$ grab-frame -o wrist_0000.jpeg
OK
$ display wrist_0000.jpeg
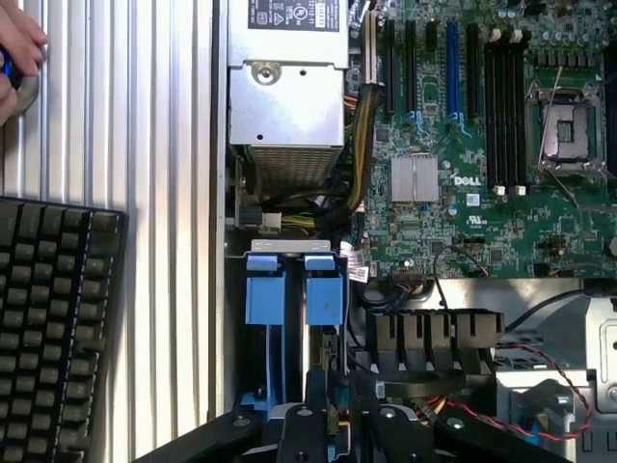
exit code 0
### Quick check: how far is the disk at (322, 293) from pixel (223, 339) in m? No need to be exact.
About 0.06 metres, straight-line.

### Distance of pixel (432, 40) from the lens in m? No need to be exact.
About 0.36 metres.

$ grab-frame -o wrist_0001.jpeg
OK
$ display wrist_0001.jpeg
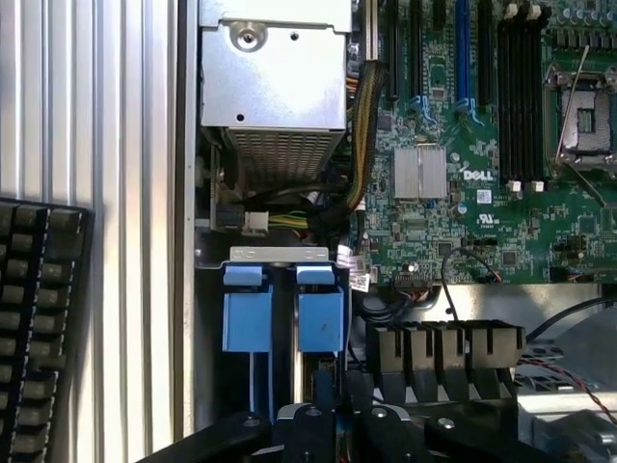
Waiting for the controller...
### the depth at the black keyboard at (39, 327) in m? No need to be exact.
I'd estimate 0.27 metres.

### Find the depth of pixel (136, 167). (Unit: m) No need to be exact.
Depth: 0.32 metres.

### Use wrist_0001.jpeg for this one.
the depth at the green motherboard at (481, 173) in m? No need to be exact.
It's 0.32 metres away.

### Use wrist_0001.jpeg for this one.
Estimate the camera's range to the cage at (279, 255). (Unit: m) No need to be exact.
Its depth is about 0.17 metres.

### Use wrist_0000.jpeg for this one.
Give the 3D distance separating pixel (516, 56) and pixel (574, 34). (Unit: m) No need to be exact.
About 0.07 metres.

